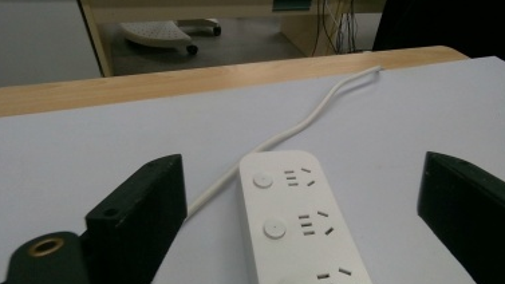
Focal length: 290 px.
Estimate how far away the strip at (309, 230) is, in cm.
19.7
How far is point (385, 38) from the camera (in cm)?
141.0
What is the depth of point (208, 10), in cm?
130.4
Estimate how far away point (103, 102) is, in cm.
34.8
